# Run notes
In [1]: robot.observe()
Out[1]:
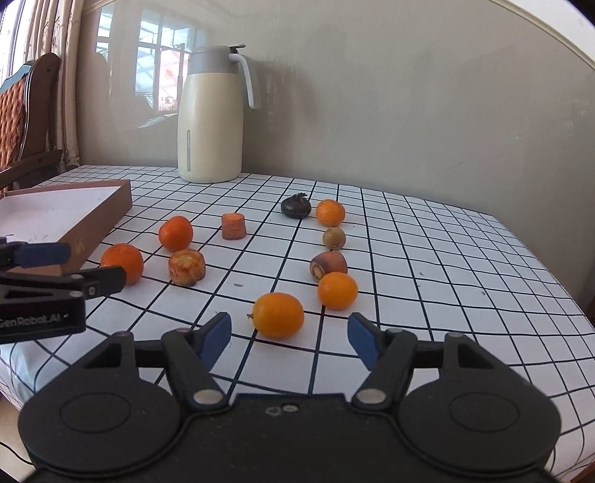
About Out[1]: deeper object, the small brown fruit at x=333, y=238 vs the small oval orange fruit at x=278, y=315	The small brown fruit.
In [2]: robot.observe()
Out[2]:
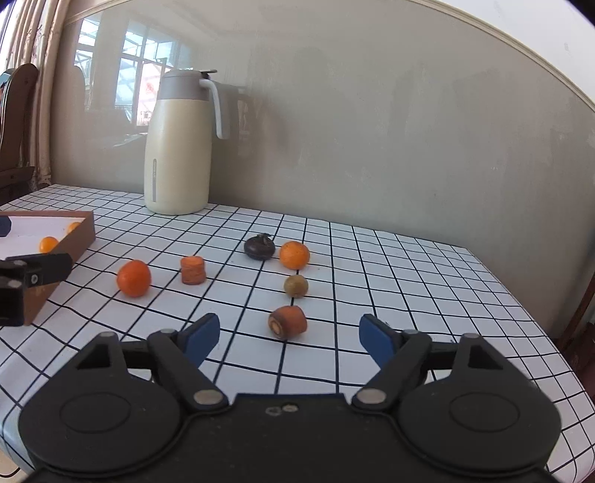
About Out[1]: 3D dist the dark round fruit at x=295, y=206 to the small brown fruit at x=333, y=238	9.7 centimeters.
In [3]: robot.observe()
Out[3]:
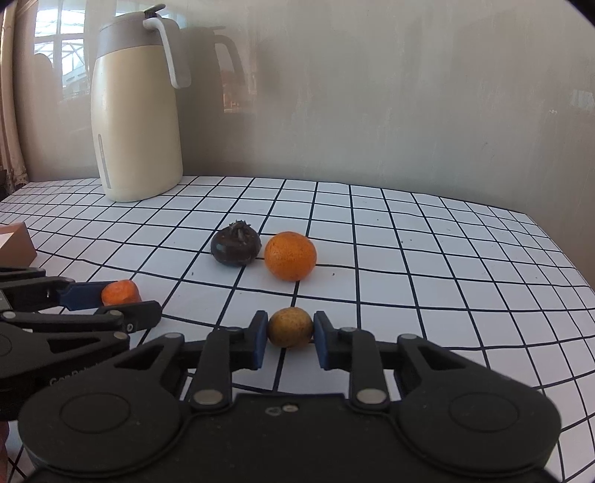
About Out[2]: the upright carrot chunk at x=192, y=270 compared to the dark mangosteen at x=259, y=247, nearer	The upright carrot chunk.
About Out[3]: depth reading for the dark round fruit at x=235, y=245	22.3 centimeters.
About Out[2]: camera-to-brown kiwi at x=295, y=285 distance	30.0 centimeters.
